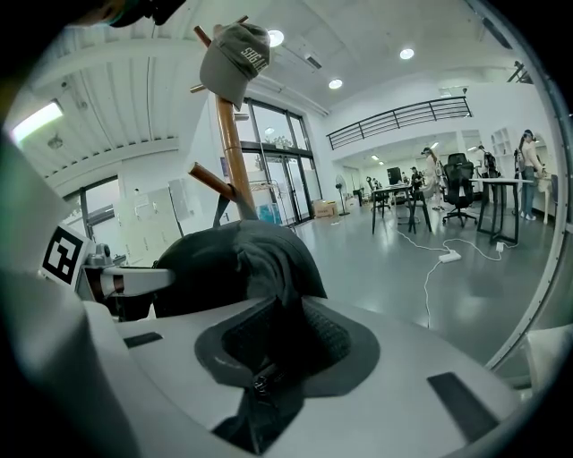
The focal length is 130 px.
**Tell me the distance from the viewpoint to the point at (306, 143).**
Approx. 4.88 m.

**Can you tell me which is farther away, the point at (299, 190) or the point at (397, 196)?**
The point at (299, 190).

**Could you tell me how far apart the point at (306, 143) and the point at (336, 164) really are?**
Approx. 1.51 m.

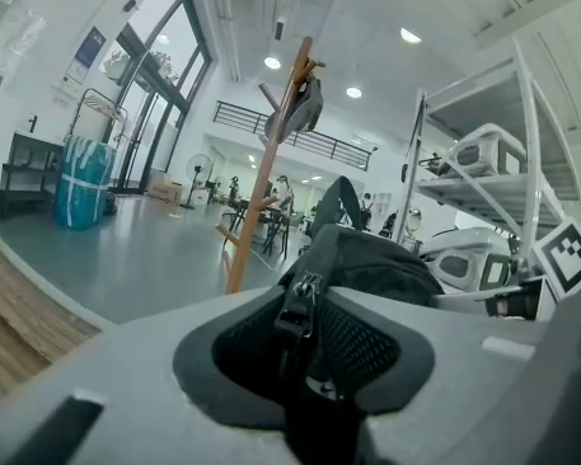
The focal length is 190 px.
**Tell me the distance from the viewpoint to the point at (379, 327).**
Approx. 0.07 m.

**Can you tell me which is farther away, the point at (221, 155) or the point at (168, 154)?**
The point at (221, 155).

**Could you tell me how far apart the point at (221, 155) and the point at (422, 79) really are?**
Approx. 6.21 m.

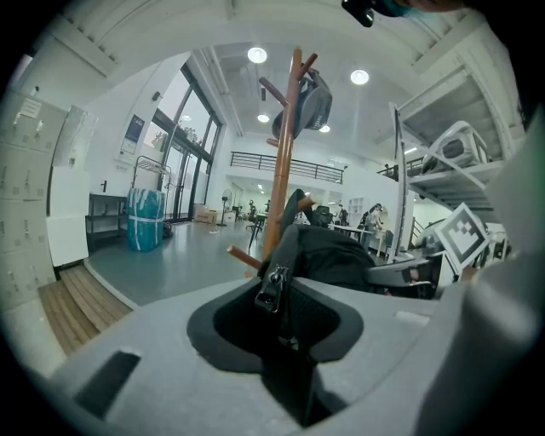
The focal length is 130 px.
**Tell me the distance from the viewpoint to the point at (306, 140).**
Approx. 5.56 m.

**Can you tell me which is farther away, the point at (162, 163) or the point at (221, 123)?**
The point at (221, 123).

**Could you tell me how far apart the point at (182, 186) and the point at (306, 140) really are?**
Approx. 5.61 m.

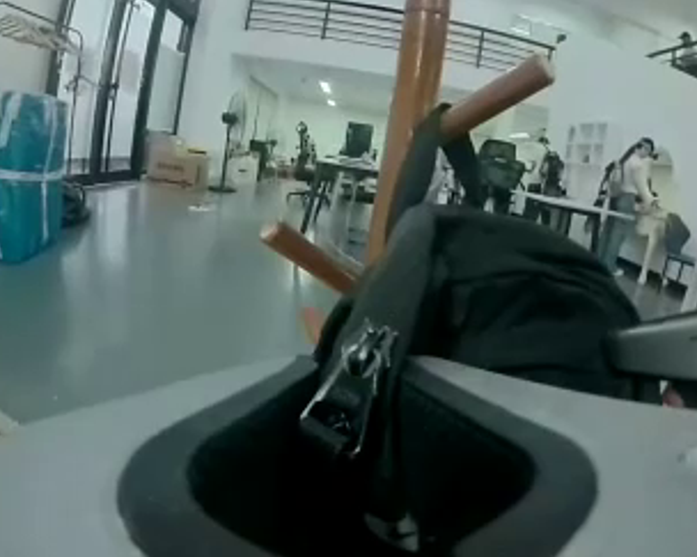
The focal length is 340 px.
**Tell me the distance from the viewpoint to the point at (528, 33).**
Approx. 4.38 m.

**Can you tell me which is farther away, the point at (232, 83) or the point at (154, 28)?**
The point at (232, 83).

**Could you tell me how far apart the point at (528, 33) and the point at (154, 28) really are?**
Approx. 5.72 m.

